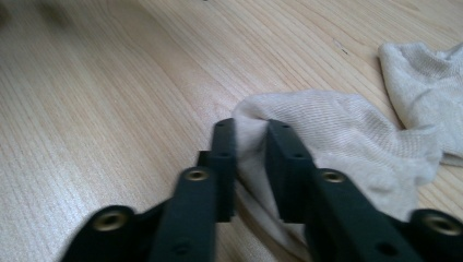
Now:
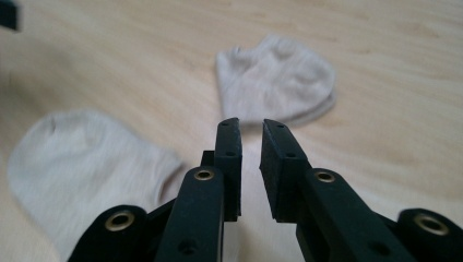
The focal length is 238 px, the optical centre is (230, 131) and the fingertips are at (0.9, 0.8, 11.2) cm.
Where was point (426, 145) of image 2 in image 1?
out of view
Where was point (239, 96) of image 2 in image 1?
[441, 112]
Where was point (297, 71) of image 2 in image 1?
out of view
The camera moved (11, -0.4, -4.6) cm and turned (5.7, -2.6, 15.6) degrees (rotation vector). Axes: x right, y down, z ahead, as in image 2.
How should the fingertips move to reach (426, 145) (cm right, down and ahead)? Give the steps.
In image 1: out of view, so can't triangulate
Depth by eye ≈ 16.0 cm
Right of the camera = (x - centre x) * depth / focal length = (426 - 230) * 16.0 / 238 = 13.2 cm
Down from the camera = (y - centre y) * depth / focal length = (145 - 131) * 16.0 / 238 = 0.9 cm
Offset = (right, down, depth) - fingertips = (13.2, 0.9, 16.0) - (0.9, 0.8, 11.2) = (12.3, 0.1, 4.8) cm
Between the fingers? no
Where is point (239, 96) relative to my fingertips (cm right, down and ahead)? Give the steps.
In image 1: (441, 112)
Lens distortion: small
Without the rotation = (441, 112) rotated by (-5.7, 2.6, -15.6) degrees = (447, 76)
Shift in x = 447 - 239 = 208 px
Pixels from centre = 447 - 230 = 217 px
Depth = (focal length * move right - pixels from centre * move ahead) / shift = (238 * 11 - 217 * (-4.6)) / 208 = (2618 - (-998.2)) / 208 = 3616.2 / 208 = 17.4 cm
Right of the camera = (x - centre x) * depth / focal length = (239 - 230) * 17.4 / 238 = 0.7 cm
Down from the camera = (y - centre y) * depth / focal length = (96 - 131) * 17.4 / 238 = -2.6 cm
Offset = (right, down, depth) - fingertips = (0.7, -2.6, 17.4) - (0.9, 0.8, 11.2) = (-0.2, -3.4, 6.2) cm
Between the fingers? no
